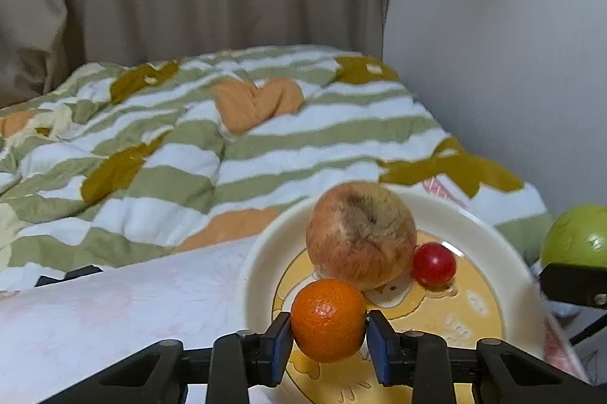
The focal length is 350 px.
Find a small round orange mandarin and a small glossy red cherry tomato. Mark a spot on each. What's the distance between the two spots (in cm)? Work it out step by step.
Small round orange mandarin: at (328, 320), depth ~ 13.4 cm
Small glossy red cherry tomato: at (434, 264), depth ~ 23.6 cm
Gap in the image plane ~ 7.4 cm
Depth gap = 23.6 - 13.4 = 10.2 cm
Straight-line distance = sqrt(gap in the image plane**2 + depth gap**2) = sqrt(7.4**2 + 10.2**2) = 12.6 cm
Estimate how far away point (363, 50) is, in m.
1.20
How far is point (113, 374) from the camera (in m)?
0.08
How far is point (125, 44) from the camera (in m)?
0.95
